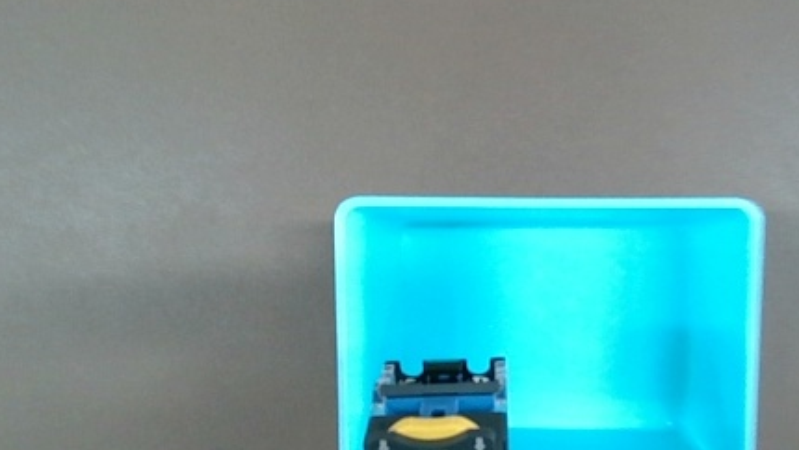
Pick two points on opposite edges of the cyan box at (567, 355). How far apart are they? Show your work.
Real size: about 14.2 cm
Endpoints: (338, 353), (759, 357)
Size in pixels = sqrt((759 - 338)^2 + (357 - 353)^2) = 421 px
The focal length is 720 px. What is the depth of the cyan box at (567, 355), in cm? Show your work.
Distance = focal length * real size / size in pixels = 720 * 14.2 / 421 = 24.3 cm
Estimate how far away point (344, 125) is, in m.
0.308
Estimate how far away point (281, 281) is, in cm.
31.7
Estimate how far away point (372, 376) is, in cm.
27.9
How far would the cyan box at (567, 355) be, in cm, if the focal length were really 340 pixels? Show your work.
Distance = focal length * real size / size in pixels = 340 * 14.2 / 421 = 11.5 cm
